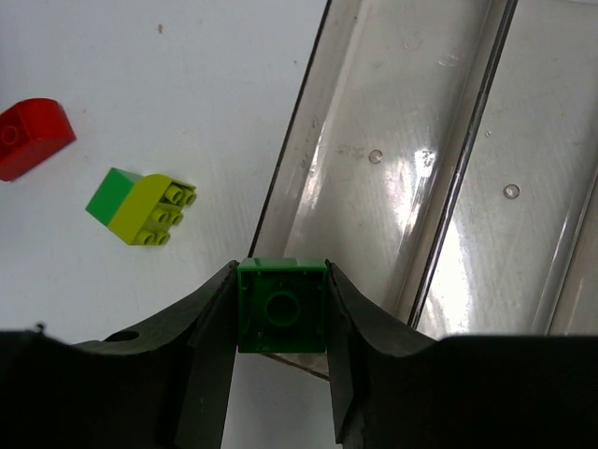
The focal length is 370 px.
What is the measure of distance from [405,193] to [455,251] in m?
0.044

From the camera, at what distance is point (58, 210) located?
0.861 feet

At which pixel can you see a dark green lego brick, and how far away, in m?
[282, 316], 0.134 m

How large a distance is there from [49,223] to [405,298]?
0.253m

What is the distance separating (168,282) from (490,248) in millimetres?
200

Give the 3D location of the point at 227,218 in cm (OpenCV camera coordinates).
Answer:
(-4.6, -0.8, 23.7)

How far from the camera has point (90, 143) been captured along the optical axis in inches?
10.21

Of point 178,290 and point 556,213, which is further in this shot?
point 178,290

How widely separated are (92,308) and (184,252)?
0.081 metres

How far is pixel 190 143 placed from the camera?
0.245m

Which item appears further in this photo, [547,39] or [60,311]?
[60,311]

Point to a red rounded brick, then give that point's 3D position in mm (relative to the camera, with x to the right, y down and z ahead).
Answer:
[33, 137], at (-178, -62, 242)

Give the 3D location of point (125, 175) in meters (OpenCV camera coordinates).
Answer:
(-0.105, -0.033, 0.220)

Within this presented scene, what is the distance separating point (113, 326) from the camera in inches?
9.83

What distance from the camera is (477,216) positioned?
208 millimetres

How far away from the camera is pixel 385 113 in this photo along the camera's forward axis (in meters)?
0.220

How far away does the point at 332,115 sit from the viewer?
0.226 m

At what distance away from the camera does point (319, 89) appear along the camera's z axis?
0.229 meters

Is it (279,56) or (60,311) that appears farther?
(60,311)
